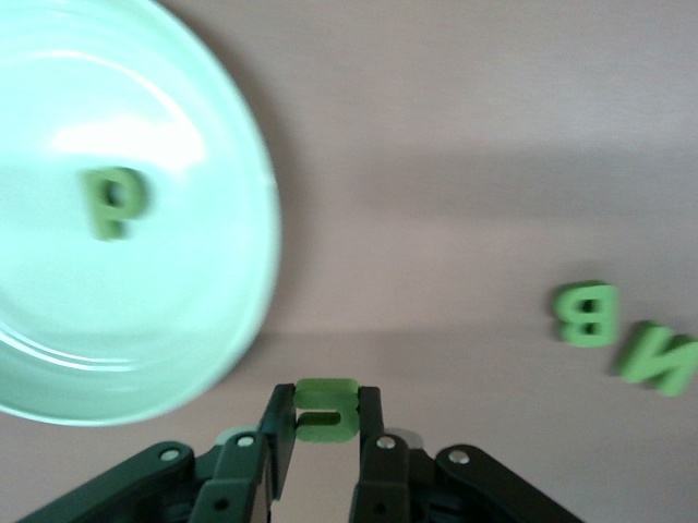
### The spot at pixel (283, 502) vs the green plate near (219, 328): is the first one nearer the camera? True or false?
False

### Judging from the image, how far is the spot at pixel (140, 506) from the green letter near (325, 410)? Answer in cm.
7 cm

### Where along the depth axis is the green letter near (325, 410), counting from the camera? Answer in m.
0.16 m

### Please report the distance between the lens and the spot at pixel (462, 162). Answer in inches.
8 in

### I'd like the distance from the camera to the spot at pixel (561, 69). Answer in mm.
180 mm

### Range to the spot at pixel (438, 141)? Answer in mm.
189 mm

